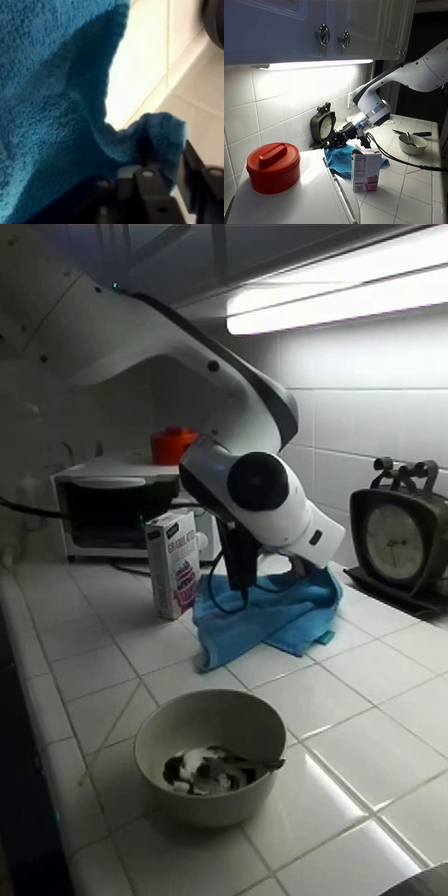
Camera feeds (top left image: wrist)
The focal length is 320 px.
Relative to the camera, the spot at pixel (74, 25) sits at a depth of 144 millimetres.
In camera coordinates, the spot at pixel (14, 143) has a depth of 146 millimetres.
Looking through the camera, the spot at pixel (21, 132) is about 147 millimetres away.
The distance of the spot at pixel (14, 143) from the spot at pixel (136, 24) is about 127 millimetres.
